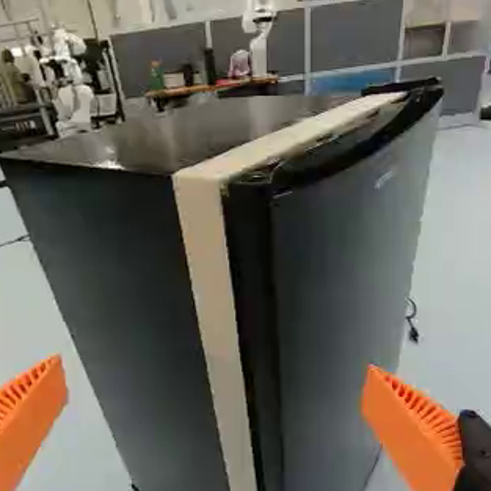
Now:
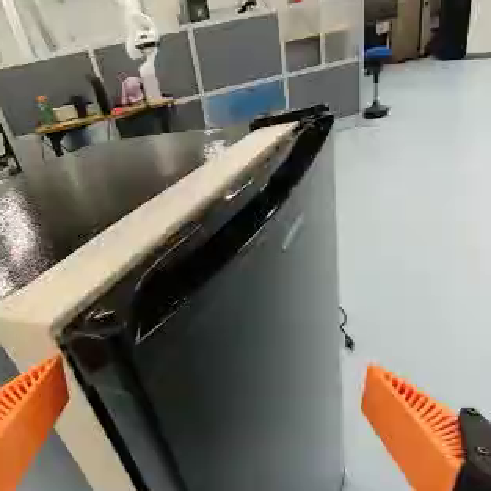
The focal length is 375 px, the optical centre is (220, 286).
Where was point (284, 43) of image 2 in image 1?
[405, 28]
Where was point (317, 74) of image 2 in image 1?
[435, 65]
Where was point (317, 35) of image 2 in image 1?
[443, 23]
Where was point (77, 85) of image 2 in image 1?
[189, 54]
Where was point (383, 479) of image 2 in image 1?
hidden
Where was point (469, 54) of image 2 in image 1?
out of view
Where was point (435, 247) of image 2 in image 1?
out of view
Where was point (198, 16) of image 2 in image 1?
out of view
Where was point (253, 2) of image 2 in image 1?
out of view
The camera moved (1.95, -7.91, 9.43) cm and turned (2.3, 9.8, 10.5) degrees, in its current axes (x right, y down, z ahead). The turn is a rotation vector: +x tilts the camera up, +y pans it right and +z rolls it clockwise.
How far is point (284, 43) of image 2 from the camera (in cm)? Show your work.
In image 1: (405, 28)
Lens distortion: small
With the camera's turn undone = (405, 28) rotated by (-2.3, -9.8, -10.5) degrees = (284, 42)
Disparity in y = 42 - 43 = -1 px, too small to triangulate
Depth by eye ≈ 355.1 cm
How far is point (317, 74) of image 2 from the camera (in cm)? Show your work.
In image 1: (435, 65)
Lens distortion: small
With the camera's turn undone = (435, 65) rotated by (-2.3, -9.8, -10.5) degrees = (316, 72)
Disparity in y = 72 - 74 = -2 px, too small to triangulate
Depth by eye ≈ 378.6 cm
